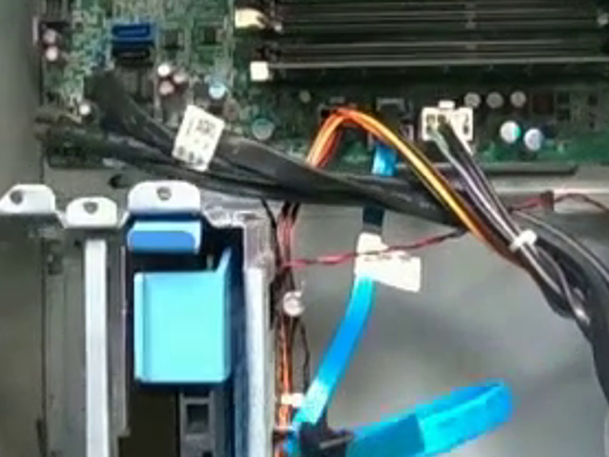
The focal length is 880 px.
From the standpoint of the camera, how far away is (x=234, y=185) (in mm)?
290

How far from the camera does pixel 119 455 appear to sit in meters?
0.217

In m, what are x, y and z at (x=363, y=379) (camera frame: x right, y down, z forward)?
(0.025, 0.063, 0.369)

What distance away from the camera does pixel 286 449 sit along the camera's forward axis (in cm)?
28.2

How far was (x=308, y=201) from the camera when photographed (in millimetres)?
294

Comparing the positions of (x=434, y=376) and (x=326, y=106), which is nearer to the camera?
(x=326, y=106)

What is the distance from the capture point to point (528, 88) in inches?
13.40

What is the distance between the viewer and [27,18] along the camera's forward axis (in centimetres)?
33.5

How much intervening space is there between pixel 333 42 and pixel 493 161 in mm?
79

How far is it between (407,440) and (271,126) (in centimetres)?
18.5

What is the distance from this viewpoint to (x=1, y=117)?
30.6 cm

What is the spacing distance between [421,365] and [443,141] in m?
0.104

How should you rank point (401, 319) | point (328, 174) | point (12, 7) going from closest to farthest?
point (328, 174) → point (12, 7) → point (401, 319)

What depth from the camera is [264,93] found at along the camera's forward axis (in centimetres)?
34.6

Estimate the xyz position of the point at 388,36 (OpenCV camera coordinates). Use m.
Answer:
(0.033, -0.075, 0.338)

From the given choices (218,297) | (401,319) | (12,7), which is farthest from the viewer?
(401,319)

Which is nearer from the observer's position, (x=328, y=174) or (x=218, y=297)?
(x=218, y=297)

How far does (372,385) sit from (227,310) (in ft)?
0.546

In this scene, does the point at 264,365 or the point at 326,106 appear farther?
the point at 326,106

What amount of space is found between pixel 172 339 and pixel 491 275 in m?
0.191

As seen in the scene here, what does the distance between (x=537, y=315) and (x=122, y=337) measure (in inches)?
8.09

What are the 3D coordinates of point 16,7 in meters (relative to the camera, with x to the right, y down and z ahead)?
(-0.107, -0.083, 0.321)

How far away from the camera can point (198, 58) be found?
348 millimetres
